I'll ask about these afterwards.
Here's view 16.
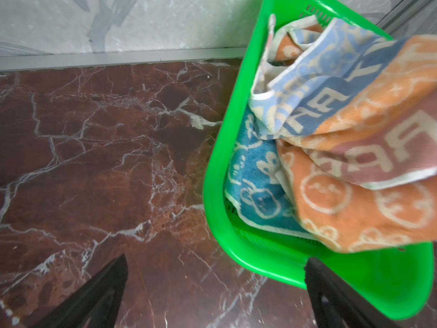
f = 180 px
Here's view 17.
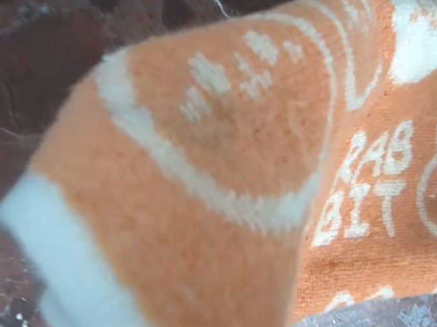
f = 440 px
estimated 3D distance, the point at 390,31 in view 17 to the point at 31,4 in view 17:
5.7 inches.
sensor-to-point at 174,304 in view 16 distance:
8.4 inches.
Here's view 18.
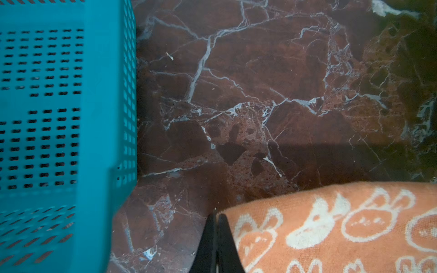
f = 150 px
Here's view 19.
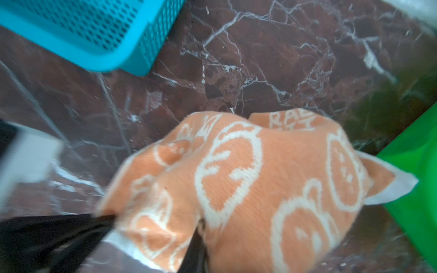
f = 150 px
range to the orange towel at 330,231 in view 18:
5.6 inches.
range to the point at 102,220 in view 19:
6.2 inches.
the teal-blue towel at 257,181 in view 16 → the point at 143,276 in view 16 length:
7.0 inches.
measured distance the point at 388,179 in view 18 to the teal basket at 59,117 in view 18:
14.6 inches.
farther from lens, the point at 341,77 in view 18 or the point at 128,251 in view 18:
The point at 341,77 in view 18.
